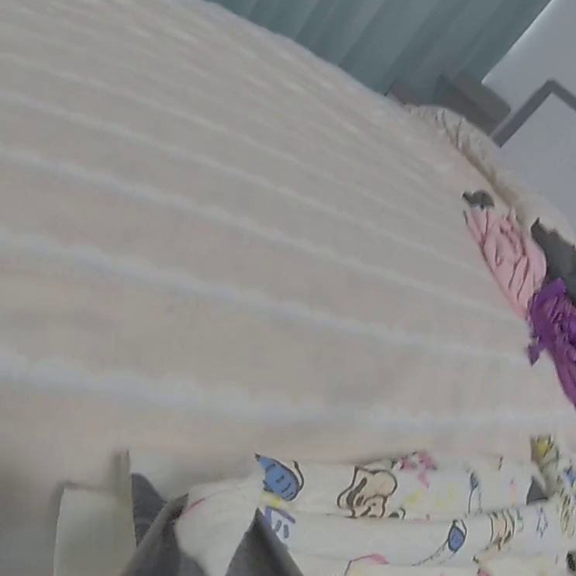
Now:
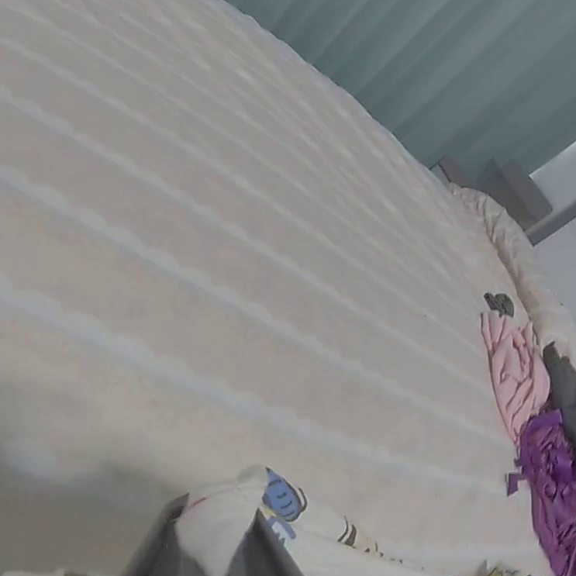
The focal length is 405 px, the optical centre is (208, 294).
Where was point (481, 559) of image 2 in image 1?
[523, 424]
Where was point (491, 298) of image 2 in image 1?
[469, 197]
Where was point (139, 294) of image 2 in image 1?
[131, 221]
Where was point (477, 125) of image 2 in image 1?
[418, 44]
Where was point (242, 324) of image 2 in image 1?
[234, 235]
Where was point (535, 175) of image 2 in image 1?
[486, 80]
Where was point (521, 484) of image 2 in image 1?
[542, 354]
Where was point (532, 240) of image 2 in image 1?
[498, 141]
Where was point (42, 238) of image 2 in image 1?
[29, 189]
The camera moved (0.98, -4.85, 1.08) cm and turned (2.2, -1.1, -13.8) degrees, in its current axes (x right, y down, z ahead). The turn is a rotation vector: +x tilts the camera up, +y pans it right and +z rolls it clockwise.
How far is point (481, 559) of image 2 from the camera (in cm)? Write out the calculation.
Same point in image 1: (523, 424)
Lens distortion: too large to triangulate
Estimated depth ≈ 31.6 cm
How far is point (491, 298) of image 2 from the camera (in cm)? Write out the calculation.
Same point in image 1: (469, 197)
Lens distortion: too large to triangulate
Estimated depth ≈ 76.8 cm
